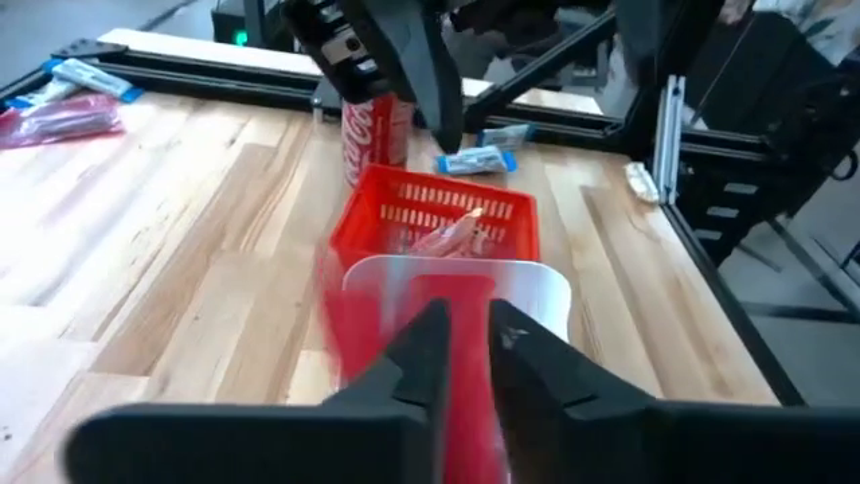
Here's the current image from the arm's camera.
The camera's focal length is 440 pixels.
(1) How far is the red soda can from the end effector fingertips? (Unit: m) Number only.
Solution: 0.307
